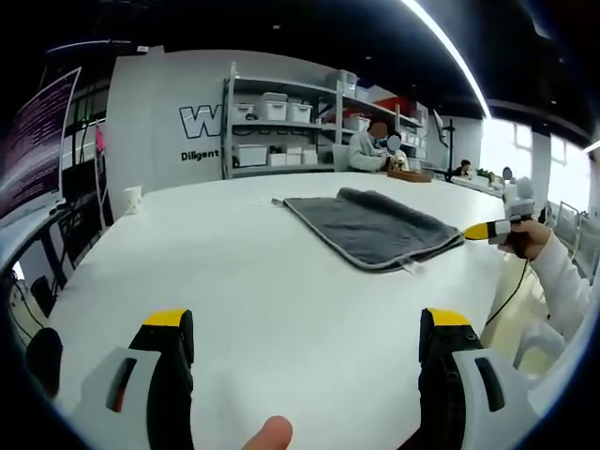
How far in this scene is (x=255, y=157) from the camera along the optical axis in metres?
2.360

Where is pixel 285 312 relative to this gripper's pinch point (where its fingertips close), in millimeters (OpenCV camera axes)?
(-16, 40, 66)

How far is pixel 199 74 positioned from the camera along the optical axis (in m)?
1.830

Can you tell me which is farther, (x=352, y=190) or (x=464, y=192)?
(x=464, y=192)

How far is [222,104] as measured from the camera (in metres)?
2.190

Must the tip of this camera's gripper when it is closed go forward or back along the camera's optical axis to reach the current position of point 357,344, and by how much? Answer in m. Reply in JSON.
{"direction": "forward", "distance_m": 0.026}

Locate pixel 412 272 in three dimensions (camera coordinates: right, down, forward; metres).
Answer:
(0.160, 0.069, 0.254)

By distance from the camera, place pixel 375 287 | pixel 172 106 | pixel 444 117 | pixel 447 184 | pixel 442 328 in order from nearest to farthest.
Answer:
1. pixel 442 328
2. pixel 375 287
3. pixel 447 184
4. pixel 172 106
5. pixel 444 117

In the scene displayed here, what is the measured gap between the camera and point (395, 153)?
230.9cm

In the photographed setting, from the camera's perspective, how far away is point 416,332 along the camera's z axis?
15.4 centimetres

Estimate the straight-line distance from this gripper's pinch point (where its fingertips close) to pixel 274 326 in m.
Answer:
0.071

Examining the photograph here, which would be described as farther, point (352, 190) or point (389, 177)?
point (389, 177)

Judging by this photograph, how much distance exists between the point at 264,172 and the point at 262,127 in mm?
668

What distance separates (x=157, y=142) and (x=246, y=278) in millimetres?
2671

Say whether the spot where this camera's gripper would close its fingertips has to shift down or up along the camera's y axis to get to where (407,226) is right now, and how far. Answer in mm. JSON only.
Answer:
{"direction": "up", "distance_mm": 48}

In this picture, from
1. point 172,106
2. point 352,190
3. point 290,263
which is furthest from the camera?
point 172,106

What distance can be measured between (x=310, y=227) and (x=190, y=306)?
28.0 centimetres

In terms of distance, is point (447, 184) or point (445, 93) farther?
point (445, 93)

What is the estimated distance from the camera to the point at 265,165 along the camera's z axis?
2.547 meters

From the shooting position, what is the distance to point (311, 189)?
773 millimetres

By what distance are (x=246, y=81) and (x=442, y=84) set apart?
3.964 meters

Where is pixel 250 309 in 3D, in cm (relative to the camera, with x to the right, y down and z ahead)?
(-5.6, 8.9, 19.1)

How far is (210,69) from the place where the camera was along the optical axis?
1.882 metres

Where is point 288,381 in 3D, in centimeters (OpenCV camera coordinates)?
(-1.2, 11.9, 11.7)

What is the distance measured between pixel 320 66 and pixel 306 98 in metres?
0.792

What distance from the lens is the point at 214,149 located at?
236.0 centimetres

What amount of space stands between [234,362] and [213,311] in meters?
0.069
